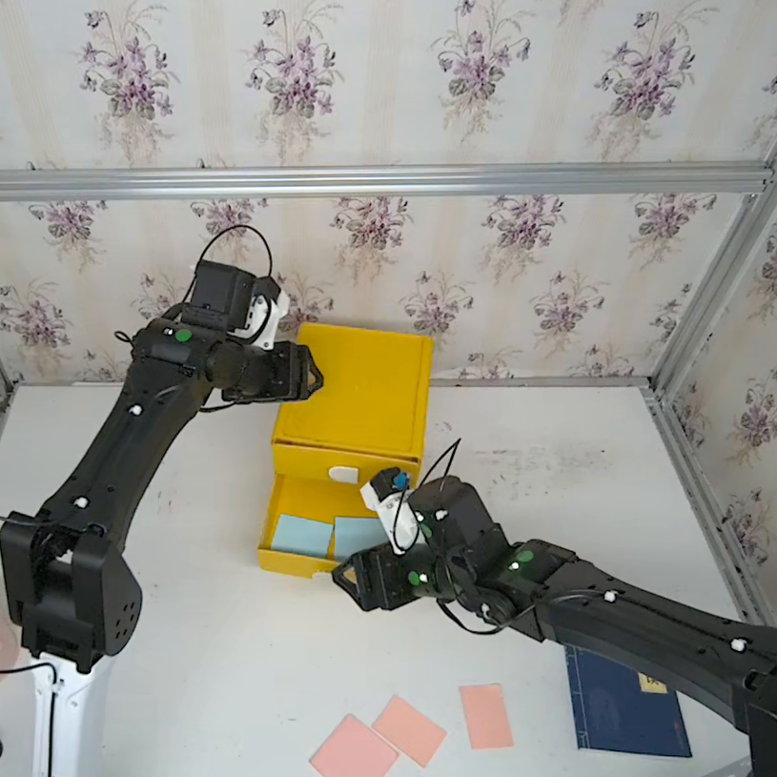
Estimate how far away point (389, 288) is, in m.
1.133
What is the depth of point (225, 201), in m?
1.024
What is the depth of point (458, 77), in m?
0.899
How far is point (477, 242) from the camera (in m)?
1.069
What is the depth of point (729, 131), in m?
0.941
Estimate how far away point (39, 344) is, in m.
1.204
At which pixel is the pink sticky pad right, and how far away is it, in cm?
(485, 711), 87.7 cm
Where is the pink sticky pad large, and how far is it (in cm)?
(354, 757), 83.8 cm
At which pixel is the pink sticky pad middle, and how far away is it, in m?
(403, 725), 0.866 m
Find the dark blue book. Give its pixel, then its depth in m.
(614, 712), 0.860 m
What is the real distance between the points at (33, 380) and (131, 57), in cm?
60.0
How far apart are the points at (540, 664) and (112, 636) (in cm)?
58.5
